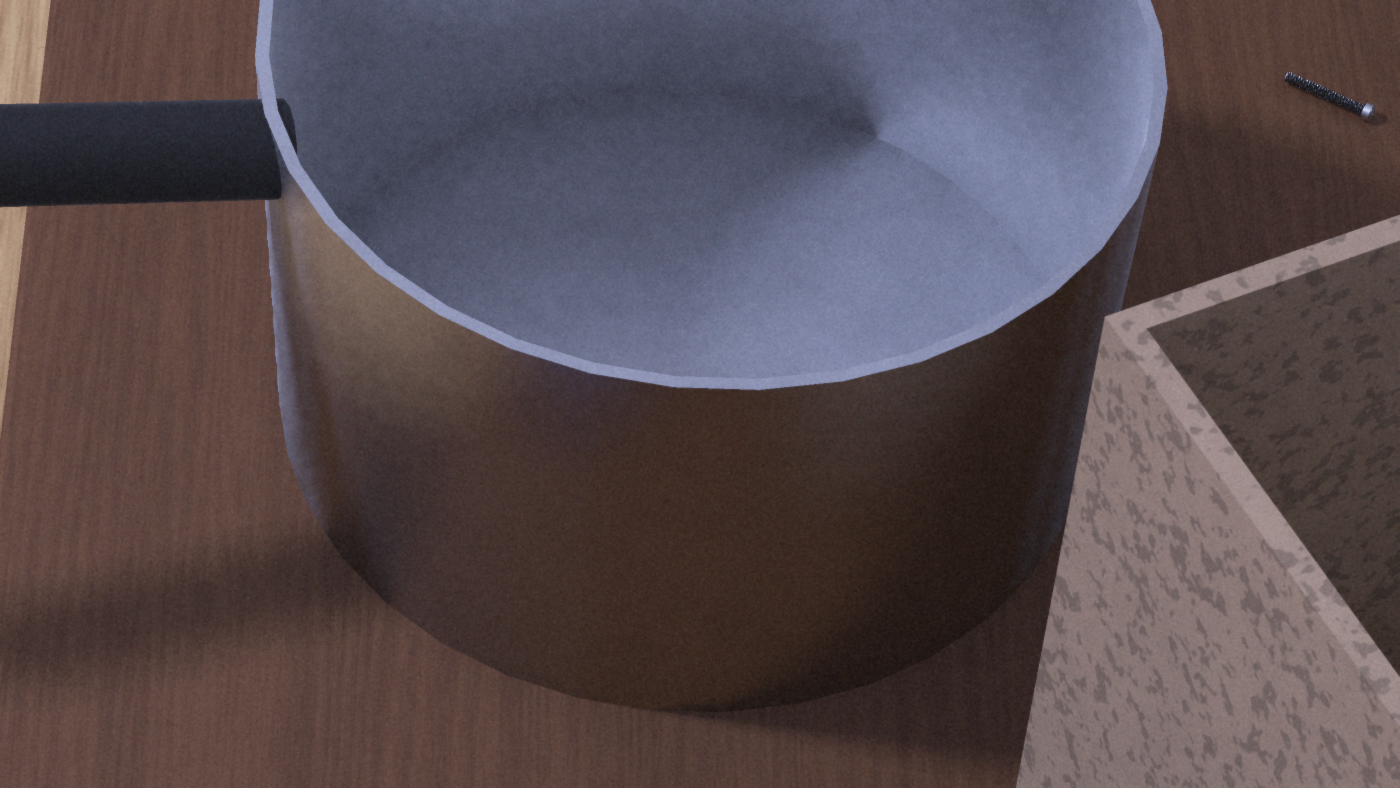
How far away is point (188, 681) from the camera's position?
38.54 inches

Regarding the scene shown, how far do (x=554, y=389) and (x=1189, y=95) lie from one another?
0.907 ft

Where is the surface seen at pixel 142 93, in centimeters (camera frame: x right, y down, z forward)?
(-14.0, -7.6, 109.7)

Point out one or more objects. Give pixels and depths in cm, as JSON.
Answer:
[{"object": "bolt", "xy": [1332, 96], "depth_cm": 111.5}]

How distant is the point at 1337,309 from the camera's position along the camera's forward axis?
2.600 feet

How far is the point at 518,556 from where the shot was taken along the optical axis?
0.949 meters

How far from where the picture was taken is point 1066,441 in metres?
0.980

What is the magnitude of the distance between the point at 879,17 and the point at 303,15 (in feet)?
0.507

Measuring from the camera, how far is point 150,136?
3.034 ft

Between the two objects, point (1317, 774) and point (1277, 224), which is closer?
point (1317, 774)

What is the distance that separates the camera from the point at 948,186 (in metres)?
1.086

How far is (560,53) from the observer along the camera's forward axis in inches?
42.66

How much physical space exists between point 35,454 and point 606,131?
0.170 m

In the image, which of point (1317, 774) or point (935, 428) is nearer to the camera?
point (1317, 774)

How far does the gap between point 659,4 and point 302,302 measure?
166 mm

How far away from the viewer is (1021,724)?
3.228 ft

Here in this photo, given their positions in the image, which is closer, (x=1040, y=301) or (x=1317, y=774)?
(x=1317, y=774)

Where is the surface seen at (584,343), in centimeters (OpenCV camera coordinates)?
(-2.8, -1.2, 104.6)
